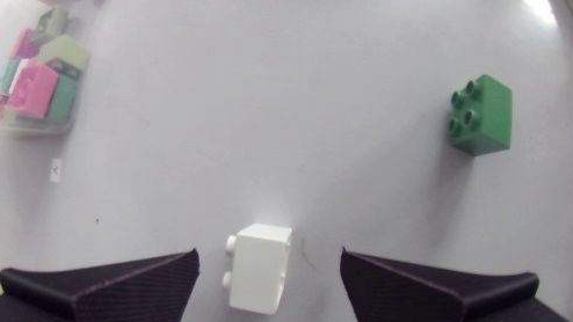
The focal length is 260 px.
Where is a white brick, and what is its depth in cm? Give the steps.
Location: (260, 269)
Edges: (229, 264), (287, 272)
Size in the image = sqrt((287 - 229)**2 + (272 - 264)**2) = 59 px
True size ~ 2.2 cm
Depth = focal length * true size / size in the image = 260 * 2.2 / 59 = 9.7 cm
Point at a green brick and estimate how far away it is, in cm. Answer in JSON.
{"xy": [481, 114], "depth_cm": 8.2}
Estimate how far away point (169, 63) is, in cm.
13.6
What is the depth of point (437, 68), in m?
0.113
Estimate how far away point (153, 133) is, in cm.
13.7
